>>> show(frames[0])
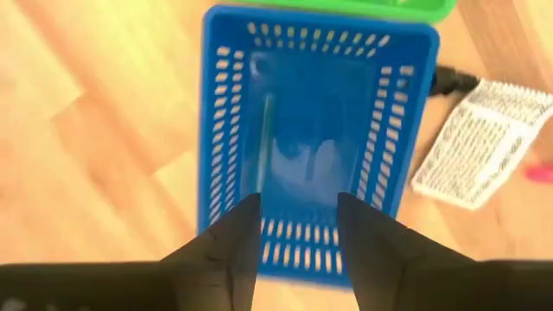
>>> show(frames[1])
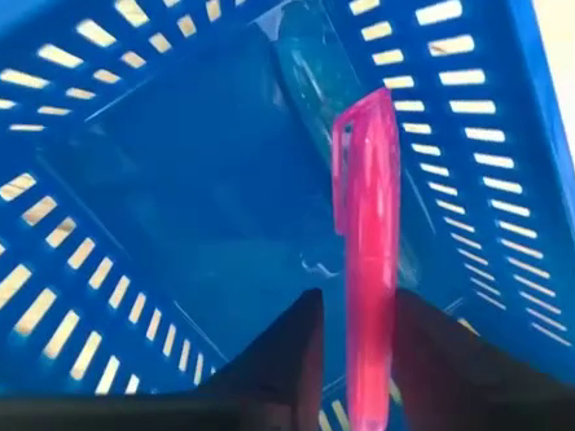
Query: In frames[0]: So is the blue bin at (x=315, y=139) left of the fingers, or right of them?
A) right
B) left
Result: A
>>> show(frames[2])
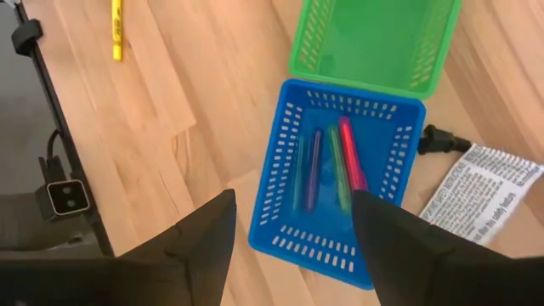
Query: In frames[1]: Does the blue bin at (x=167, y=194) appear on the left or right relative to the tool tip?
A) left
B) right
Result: A
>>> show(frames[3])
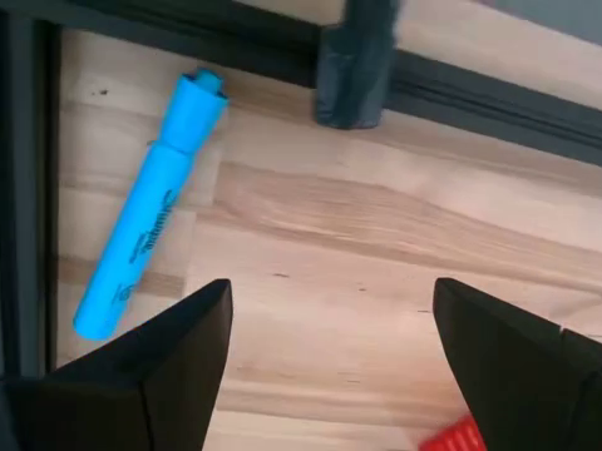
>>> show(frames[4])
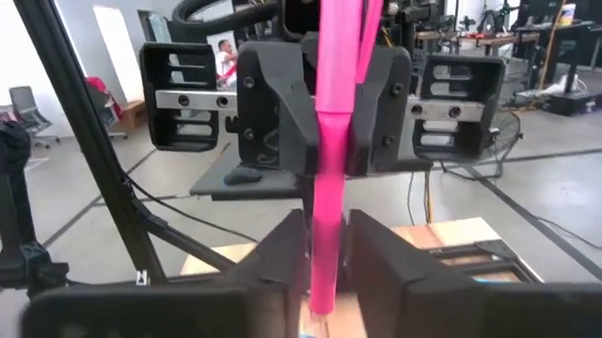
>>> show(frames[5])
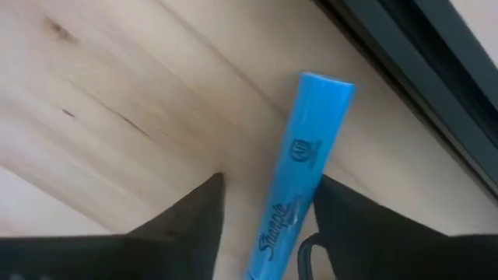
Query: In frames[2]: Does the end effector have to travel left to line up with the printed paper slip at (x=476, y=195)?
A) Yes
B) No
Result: B
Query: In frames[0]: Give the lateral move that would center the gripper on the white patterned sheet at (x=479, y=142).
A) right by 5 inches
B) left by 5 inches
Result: A
